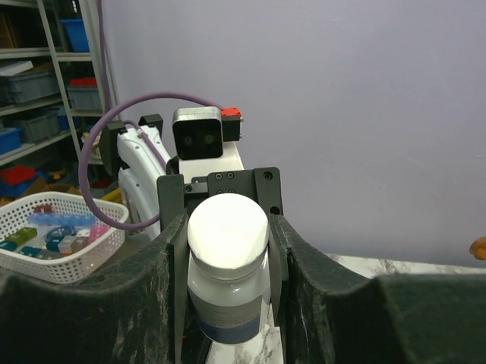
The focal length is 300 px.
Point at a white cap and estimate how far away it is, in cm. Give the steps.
Position in the image: (228, 225)
Edge pixels: (228, 193), (228, 278)
Span in the image = 278 - 193 = 85 px
Actual span ≈ 4.0 cm
Distance = focal length · actual span / span in the image = 300 · 4.0 / 85 = 14.1 cm
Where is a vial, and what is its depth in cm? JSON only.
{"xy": [228, 278], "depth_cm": 13.3}
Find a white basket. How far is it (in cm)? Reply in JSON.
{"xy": [70, 269], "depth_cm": 61.1}
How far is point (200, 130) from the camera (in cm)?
25.0
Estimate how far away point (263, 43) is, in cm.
58.7
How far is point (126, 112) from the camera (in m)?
0.71
